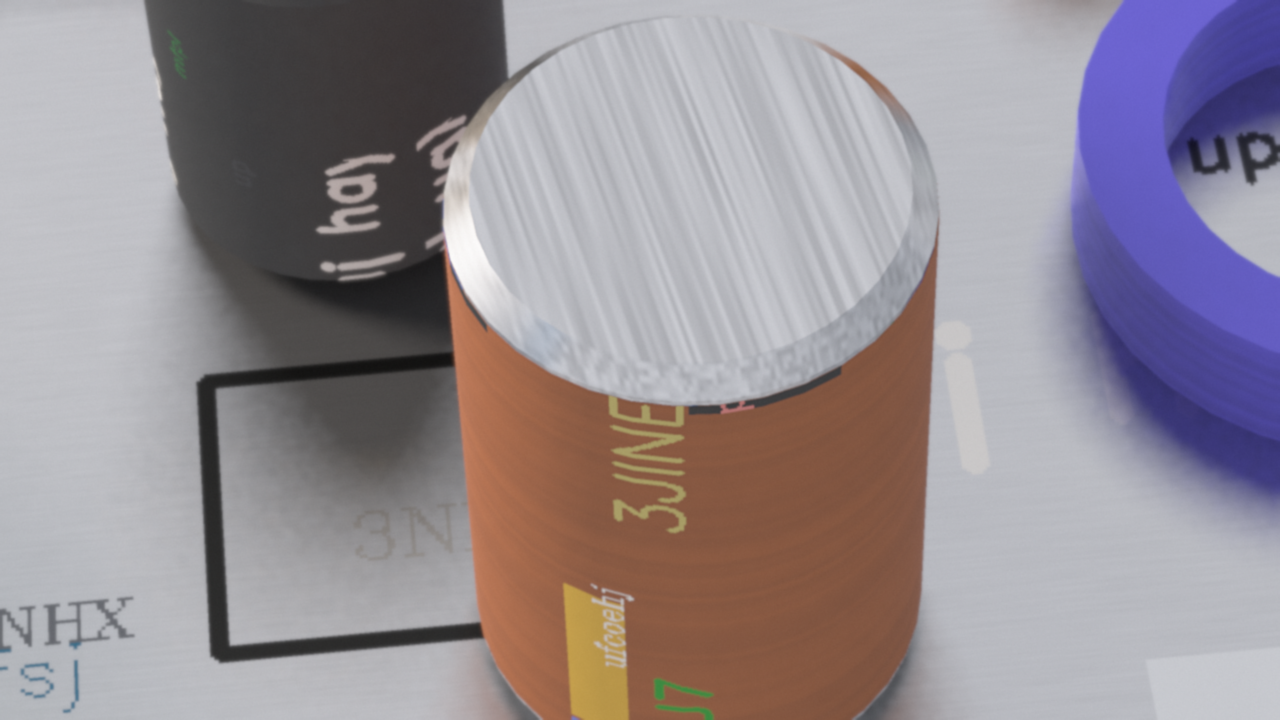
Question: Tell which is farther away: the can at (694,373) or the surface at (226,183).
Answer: That would be the surface at (226,183).

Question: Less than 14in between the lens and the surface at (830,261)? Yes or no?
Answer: no

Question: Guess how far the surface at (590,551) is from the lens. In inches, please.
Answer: Estimated at 27.8in.

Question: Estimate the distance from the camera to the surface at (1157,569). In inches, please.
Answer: About 30.6in.

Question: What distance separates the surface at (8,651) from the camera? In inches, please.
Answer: About 30.4in.

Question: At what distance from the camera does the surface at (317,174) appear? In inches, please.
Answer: Looks like 31.0in.

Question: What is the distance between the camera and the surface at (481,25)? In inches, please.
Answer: The camera is 30.8in from the surface at (481,25).

